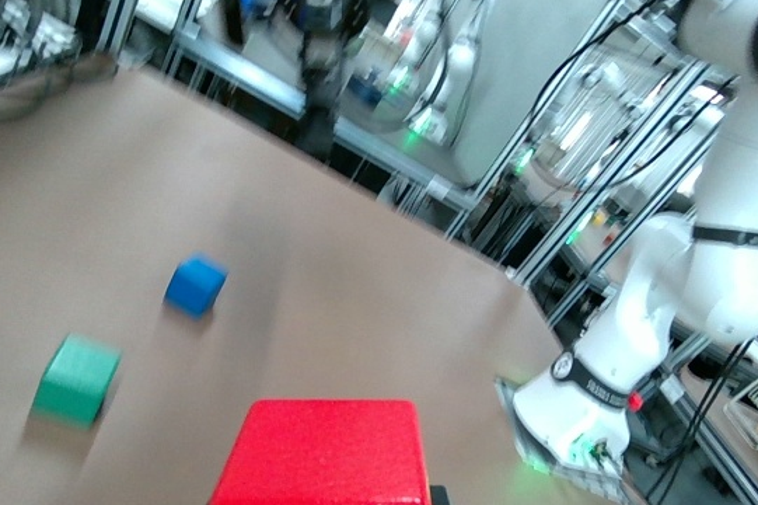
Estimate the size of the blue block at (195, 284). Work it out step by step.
Actual size ≈ 6.7 cm
Edge pixels: (183, 309), (208, 260)
Size in pixels = √((208 - 183)² + (309 - 260)²) = 55 px
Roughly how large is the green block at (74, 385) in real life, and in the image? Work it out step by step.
Actual size ≈ 7.0 cm
Edge pixels: (61, 418), (92, 341)
Size in pixels = √((92 - 61)² + (418 - 341)²) = 83 px
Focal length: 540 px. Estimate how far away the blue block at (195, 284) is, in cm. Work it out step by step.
Distance = focal length · actual size / size in pixels = 540 · 6.7 / 55 = 65.8 cm
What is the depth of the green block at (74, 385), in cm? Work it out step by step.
Distance = focal length · actual size / size in pixels = 540 · 7.0 / 83 = 45.5 cm
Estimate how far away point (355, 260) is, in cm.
105.6
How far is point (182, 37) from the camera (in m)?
1.768
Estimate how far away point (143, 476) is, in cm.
46.9
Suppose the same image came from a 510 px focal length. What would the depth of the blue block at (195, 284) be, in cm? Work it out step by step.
Distance = focal length · actual size / size in pixels = 510 · 6.7 / 55 = 62.1 cm
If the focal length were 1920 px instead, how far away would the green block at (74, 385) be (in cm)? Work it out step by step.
Distance = focal length · actual size / size in pixels = 1920 · 7.0 / 83 = 161.9 cm
